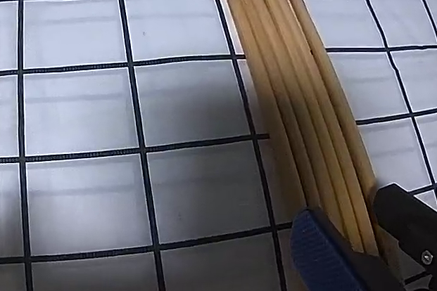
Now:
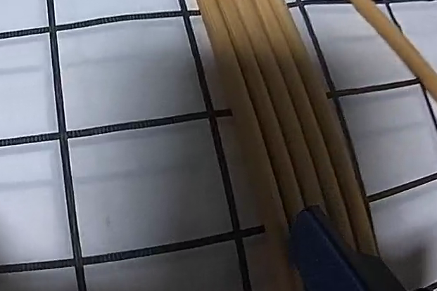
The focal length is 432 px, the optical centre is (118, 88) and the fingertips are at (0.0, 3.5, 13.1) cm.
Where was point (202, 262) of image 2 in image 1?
[247, 248]
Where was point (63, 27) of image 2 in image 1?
[139, 63]
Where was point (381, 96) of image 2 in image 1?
[381, 127]
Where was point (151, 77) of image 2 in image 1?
[209, 107]
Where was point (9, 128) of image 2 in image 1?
[99, 143]
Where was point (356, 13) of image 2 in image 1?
[363, 59]
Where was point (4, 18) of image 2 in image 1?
[88, 52]
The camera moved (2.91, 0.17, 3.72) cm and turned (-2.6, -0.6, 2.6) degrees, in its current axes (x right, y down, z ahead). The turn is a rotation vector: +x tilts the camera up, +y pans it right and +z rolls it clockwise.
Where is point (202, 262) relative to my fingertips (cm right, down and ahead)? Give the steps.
Same point in image 1: (247, 248)
Lens distortion: too large to triangulate
Depth by eye ≈ 11.6 cm
Right of the camera ≈ 2.4 cm
Down from the camera ≈ 5.0 cm
From the fingertips = (right, down, depth) - fingertips = (2.4, 5.0, 11.6) - (0.0, 3.5, 13.1) = (2.4, 1.5, -1.5) cm
Would the fingertips close on that exact spot? maybe
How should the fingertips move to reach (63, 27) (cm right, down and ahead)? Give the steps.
Same point in image 1: (139, 63)
Lens distortion: small
Corrected for the turn = (139, 63) rotated by (2.6, 0.6, -2.6) degrees = (142, 42)
Shift in x = 142 - 63 = 79 px
Pixels from centre = 142 - 118 = 24 px
Depth = (focal length * move right - pixels from centre * move ahead) / shift = (432 * 2.91 - 24 * 3.72) / 79 = (1257.12 - 89.28) / 79 = 1167.84 / 79 = 14.8 cm
Right of the camera = (x - centre x) * depth / focal length = (63 - 118) * 14.8 / 432 = -1.9 cm
Down from the camera = (y - centre y) * depth / focal length = (27 - 88) * 14.8 / 432 = -2.1 cm
From the fingertips = (right, down, depth) - fingertips = (-1.9, -2.1, 14.8) - (0.0, 3.5, 13.1) = (-1.9, -5.6, 1.7) cm
Would the fingertips close on that exact spot? no
